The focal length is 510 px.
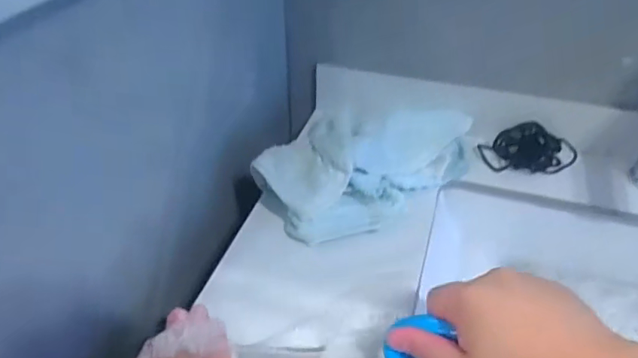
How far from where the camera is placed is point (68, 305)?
380mm

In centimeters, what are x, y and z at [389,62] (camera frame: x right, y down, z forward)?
(8.6, -14.3, 62.3)

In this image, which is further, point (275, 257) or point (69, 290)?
point (275, 257)

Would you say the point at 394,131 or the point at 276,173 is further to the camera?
the point at 394,131

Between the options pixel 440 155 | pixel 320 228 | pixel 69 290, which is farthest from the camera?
pixel 440 155

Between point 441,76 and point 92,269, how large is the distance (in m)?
0.440

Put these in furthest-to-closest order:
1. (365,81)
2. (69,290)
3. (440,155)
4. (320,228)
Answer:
(365,81), (440,155), (320,228), (69,290)

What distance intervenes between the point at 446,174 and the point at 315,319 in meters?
0.227

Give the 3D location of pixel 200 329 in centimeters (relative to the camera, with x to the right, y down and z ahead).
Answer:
(-9.2, 11.7, 39.6)

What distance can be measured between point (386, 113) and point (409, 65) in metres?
0.084

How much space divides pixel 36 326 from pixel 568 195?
0.508m

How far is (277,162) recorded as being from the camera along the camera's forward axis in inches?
19.58

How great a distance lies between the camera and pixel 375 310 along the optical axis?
0.422m

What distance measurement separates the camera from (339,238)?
474mm

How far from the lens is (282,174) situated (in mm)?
484

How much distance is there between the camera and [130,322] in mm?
436

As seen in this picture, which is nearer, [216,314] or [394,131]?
[216,314]

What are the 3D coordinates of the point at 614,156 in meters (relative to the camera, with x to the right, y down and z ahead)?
(0.331, -0.025, 0.568)

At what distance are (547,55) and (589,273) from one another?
0.246m

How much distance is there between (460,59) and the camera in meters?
0.605

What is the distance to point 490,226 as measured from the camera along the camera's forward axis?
58.0cm

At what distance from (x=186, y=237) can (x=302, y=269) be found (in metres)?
0.117

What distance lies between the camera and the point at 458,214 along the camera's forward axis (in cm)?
58.3
